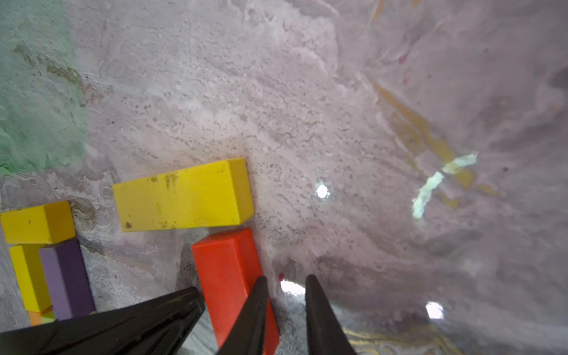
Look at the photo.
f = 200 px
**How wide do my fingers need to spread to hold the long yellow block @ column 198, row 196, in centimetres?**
It measures about 3 centimetres.

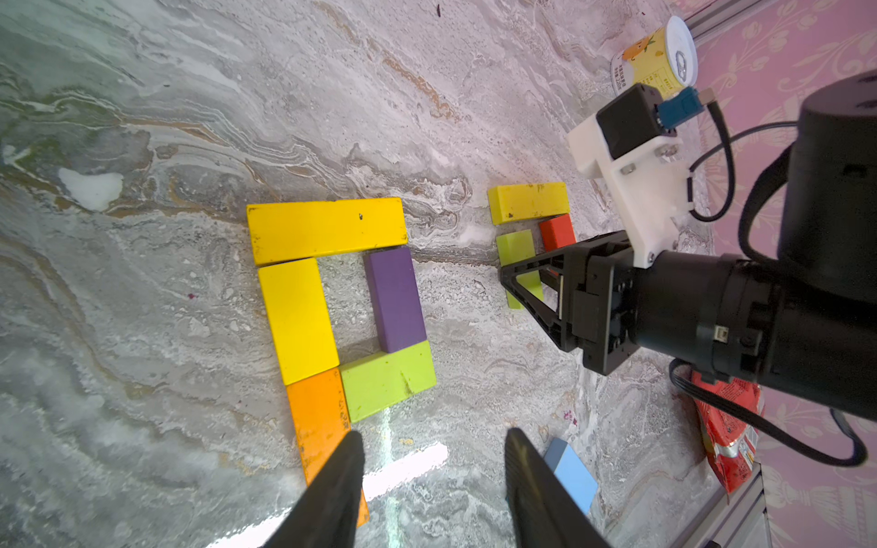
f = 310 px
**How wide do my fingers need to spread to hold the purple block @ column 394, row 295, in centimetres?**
It measures about 3 centimetres.

